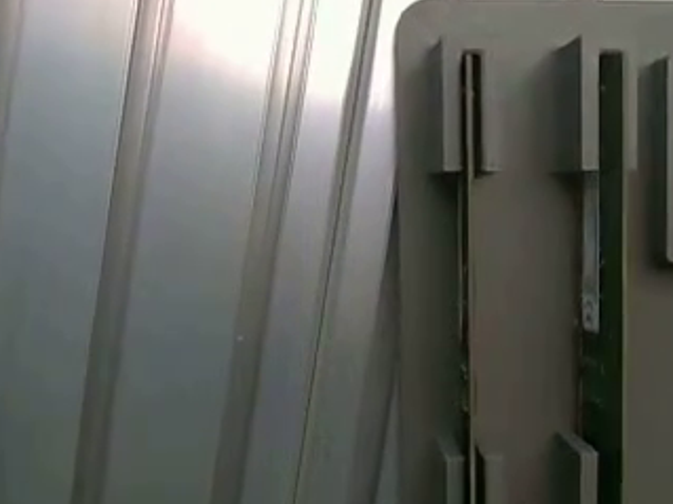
- What's the depth of the surface at (574,32) in this frame (mm)? Tell me briefly.
- Around 234 mm.
- Give me the depth of the surface at (81,283). [mm] Tell me briefly.
- Estimated at 242 mm.
- How far does the camera sit from the surface at (408,319) (mm)? Tell me briefly.
- Somewhere near 238 mm.
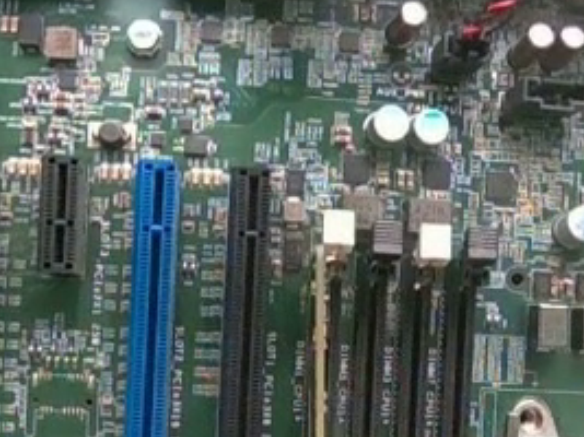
- What's the depth of the surface at (257,66) in this frame (mm)? Tell me briefly.
- Around 203 mm.
- Give me the depth of the surface at (222,254). [mm] Tell me briefly.
- Estimated at 197 mm.
- How far does the camera sit from the surface at (359,326) (mm)? Tell me briefly.
- Somewhere near 194 mm.
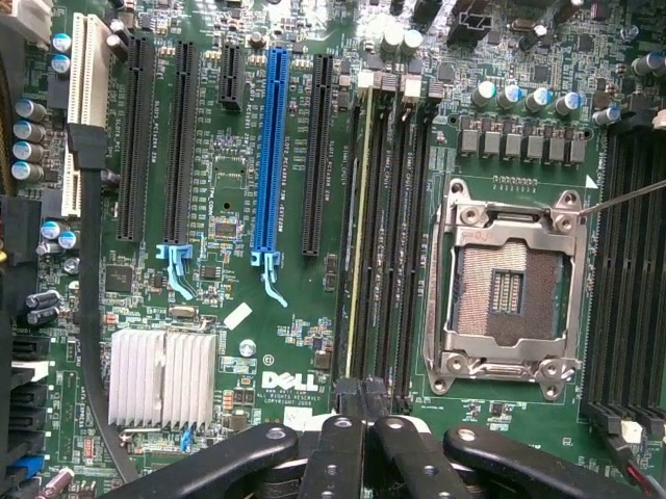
- What's the depth of the surface at (281,332) in this frame (mm)? Tell me briefly.
- Around 194 mm.
- Give me the depth of the surface at (443,186). [mm] Tell me briefly.
- Estimated at 194 mm.
- How far does the camera sit from the surface at (523,299) (mm)? Tell me briefly.
- Somewhere near 196 mm.
